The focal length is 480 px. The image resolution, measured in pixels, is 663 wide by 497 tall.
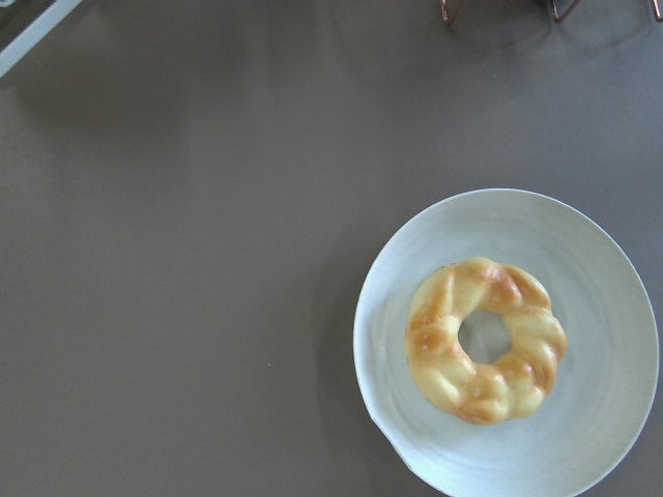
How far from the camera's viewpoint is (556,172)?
356 millimetres

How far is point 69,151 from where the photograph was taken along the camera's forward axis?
12.61 inches

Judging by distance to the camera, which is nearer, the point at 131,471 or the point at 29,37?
the point at 131,471

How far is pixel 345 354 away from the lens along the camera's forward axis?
317 millimetres

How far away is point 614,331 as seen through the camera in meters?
0.323

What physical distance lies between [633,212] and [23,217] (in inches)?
16.72

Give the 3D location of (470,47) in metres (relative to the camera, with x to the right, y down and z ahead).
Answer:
(0.105, -0.155, 0.366)

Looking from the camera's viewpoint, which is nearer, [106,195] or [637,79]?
[106,195]

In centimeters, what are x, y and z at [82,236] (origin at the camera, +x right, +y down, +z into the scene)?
(-16.1, -1.0, 31.1)

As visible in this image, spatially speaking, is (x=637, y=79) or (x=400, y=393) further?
(x=637, y=79)

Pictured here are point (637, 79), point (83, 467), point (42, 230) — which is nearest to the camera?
point (83, 467)

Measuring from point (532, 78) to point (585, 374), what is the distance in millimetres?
220

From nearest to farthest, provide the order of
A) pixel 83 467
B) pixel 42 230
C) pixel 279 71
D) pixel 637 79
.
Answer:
1. pixel 83 467
2. pixel 42 230
3. pixel 279 71
4. pixel 637 79

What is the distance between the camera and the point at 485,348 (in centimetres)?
32.4

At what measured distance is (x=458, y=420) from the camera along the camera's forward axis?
12.09 inches

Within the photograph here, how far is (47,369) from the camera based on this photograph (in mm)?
295

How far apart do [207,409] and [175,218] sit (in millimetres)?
124

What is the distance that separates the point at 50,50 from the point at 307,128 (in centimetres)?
18.5

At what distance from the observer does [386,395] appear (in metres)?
0.302

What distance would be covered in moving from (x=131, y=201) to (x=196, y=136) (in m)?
0.062

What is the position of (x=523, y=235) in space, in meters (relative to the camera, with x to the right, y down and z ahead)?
(0.133, -0.011, 0.334)

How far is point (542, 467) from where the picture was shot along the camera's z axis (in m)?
0.298

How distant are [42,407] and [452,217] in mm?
283
